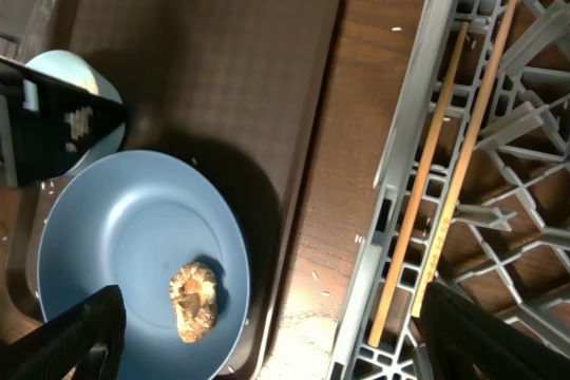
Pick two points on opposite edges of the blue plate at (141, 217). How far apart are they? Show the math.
Real size: about 18.5 cm
Edge pixels: (38, 265), (247, 265)
Size in the image = 247 - 38 = 209 px
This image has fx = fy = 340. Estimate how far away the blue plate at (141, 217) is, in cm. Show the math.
Depth = focal length * real size / size in the image = 340 * 18.5 / 209 = 30.1 cm
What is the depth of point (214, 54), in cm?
31.5
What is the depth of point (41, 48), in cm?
36.8
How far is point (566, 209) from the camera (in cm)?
23.2
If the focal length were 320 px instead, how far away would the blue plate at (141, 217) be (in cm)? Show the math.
Depth = focal length * real size / size in the image = 320 * 18.5 / 209 = 28.3 cm
